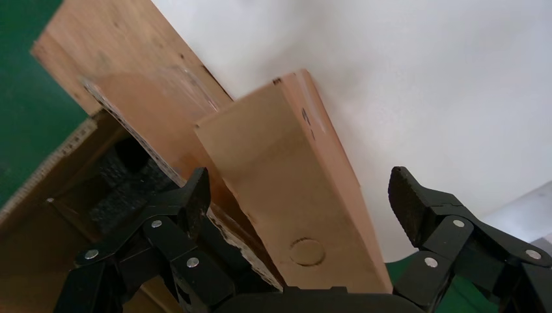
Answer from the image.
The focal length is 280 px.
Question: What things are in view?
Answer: There is a closed brown box, an open box with something dark inside, black gripper fingers, a white surface and some green areas.

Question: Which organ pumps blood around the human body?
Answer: The heart

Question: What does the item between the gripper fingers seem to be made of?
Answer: It seems to be made of brown cardboard.

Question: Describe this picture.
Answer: A black two-fingered gripper is positioned around a brown box, with an open box on the left and a white surface on the right.

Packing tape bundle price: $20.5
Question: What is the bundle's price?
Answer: $20.5

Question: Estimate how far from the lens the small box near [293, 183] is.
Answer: ~15.6 cm

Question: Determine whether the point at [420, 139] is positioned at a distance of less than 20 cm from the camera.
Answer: No

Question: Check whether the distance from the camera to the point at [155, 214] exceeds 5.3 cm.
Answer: Yes

